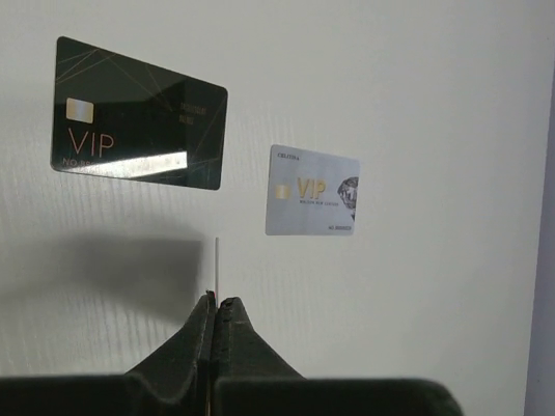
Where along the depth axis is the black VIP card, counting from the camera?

Around 183 millimeters.

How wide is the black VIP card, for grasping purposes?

Around 53 millimeters.

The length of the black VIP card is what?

Around 83 millimeters.

